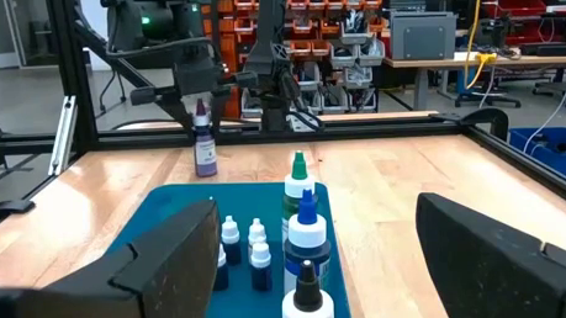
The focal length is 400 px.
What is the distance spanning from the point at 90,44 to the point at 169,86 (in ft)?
0.777

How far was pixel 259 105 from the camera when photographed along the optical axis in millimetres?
773

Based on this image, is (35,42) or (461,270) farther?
(35,42)

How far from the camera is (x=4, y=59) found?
4.397 meters

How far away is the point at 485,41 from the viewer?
2.576 metres

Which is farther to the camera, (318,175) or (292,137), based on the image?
(292,137)

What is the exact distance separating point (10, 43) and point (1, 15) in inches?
11.80

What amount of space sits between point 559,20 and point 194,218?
425.1cm

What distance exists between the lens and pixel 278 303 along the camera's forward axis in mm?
359

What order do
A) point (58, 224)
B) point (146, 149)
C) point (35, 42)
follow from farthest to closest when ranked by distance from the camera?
point (35, 42) → point (146, 149) → point (58, 224)

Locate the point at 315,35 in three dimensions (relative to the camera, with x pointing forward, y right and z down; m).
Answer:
(2.196, 0.178, -0.691)

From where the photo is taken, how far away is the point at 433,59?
7.230ft

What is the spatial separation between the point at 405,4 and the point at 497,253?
364.2cm

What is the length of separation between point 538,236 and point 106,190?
56.7 cm

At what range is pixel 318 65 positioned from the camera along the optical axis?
2.315 meters

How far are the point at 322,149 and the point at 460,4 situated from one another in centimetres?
333.2

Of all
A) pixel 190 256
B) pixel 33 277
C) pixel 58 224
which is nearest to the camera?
pixel 190 256

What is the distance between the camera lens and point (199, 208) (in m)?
0.091

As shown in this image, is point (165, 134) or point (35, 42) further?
point (35, 42)

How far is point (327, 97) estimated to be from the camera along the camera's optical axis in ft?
7.889

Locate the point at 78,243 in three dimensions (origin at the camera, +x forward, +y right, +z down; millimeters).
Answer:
(460, -235, 97)

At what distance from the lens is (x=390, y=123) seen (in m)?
0.816

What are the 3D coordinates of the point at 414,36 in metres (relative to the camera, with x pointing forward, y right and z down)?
(2.160, 0.723, -0.674)
